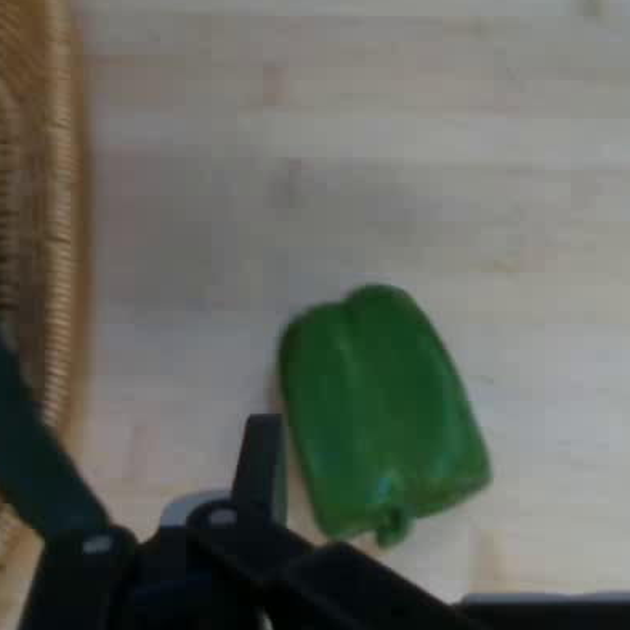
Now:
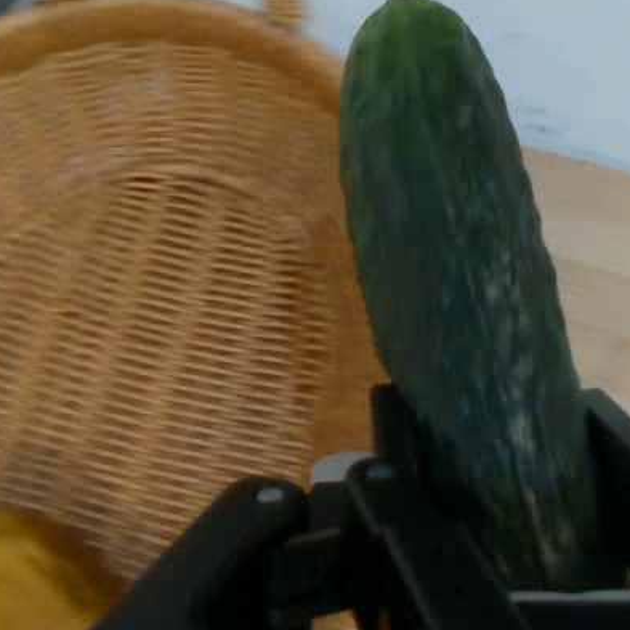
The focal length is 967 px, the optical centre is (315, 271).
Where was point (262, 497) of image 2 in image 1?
on the gripper
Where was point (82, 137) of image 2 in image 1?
out of view
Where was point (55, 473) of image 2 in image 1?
out of view
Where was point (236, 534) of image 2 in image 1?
on the gripper
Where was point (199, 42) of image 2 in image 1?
out of view
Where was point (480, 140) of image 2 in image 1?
out of view
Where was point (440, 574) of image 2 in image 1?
on the gripper
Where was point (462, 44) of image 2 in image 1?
out of view
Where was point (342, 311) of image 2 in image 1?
[18, 99]
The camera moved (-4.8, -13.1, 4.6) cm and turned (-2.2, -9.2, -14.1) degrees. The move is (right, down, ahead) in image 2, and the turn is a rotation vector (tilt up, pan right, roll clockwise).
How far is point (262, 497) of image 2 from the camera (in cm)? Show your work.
Match in image 1: it moves with the camera, so can't triangulate
Estimated depth ≈ 13.4 cm
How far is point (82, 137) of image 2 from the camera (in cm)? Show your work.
Match in image 1: out of view, so can't triangulate
Estimated depth ≈ 43.2 cm
